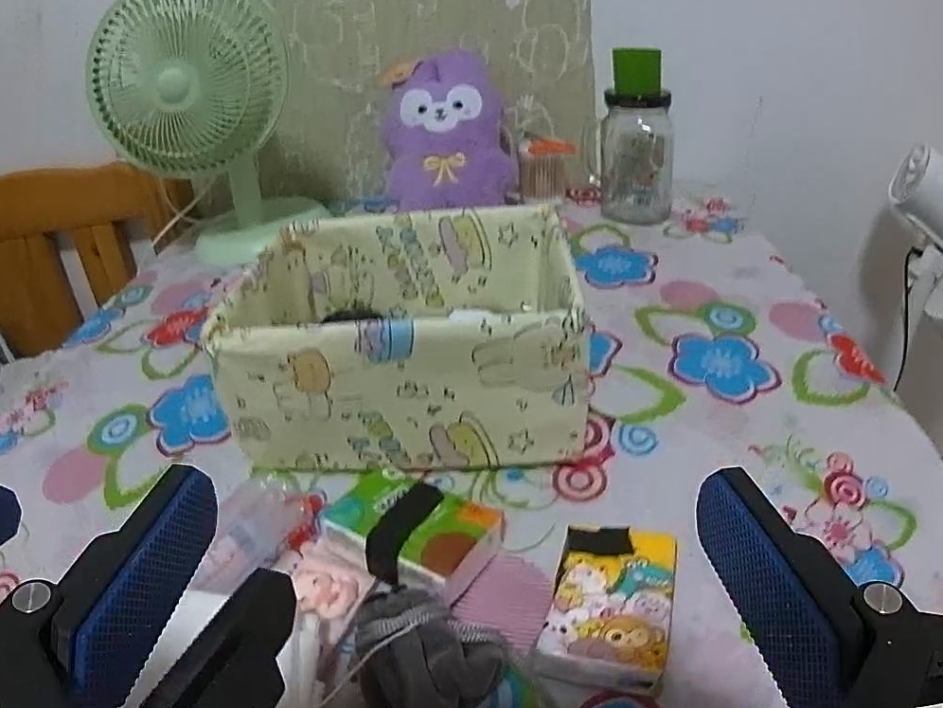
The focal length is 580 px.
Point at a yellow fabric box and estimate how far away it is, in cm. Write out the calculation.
Position in the image: (409, 363)
Edge pixels: (205, 352), (589, 332)
Size in the image = √((589 - 205)² + (352 - 332)²) = 385 px
True size ≈ 18.8 cm
Depth = focal length × true size / size in the image = 580 × 18.8 / 385 = 28.3 cm
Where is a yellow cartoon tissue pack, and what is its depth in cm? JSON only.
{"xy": [613, 605], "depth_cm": 20.6}
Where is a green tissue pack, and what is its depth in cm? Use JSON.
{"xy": [414, 529], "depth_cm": 24.5}
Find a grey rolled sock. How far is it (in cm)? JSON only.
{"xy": [428, 657], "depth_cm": 18.6}
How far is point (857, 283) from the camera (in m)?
0.763
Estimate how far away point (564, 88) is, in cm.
67.7
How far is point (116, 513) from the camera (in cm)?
29.6
